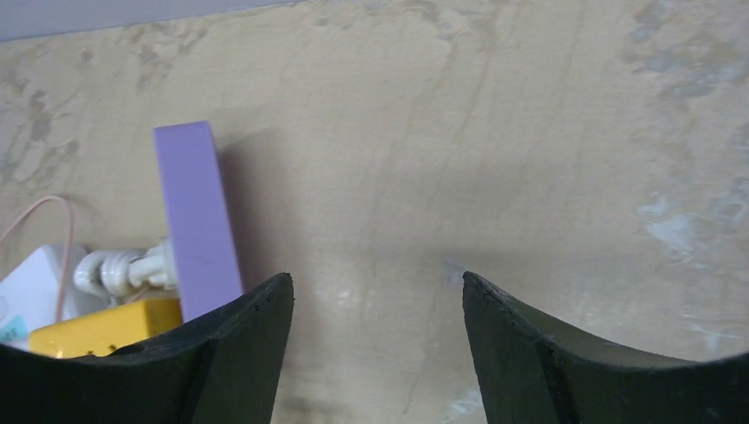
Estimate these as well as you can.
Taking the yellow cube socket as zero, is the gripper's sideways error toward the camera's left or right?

right

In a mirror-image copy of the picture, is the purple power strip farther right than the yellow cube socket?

no

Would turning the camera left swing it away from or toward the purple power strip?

toward

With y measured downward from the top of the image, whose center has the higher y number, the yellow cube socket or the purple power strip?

the yellow cube socket

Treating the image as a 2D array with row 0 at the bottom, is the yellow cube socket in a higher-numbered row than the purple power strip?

no

